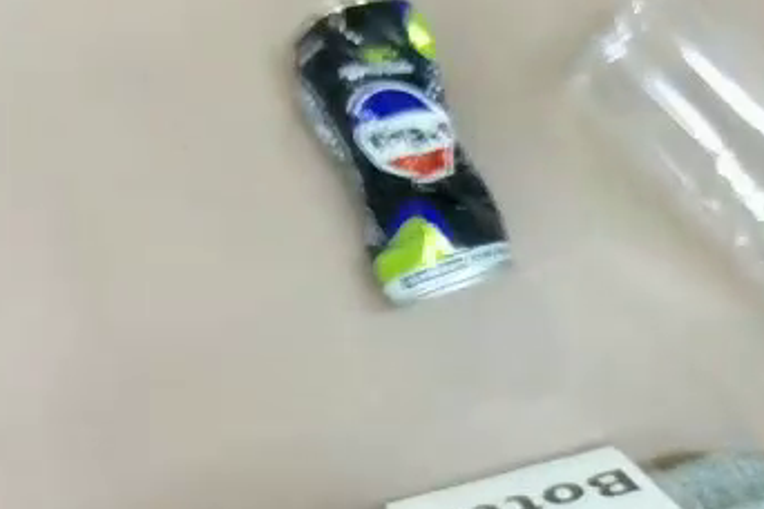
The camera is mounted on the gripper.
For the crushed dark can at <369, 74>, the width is 1.9 inches.
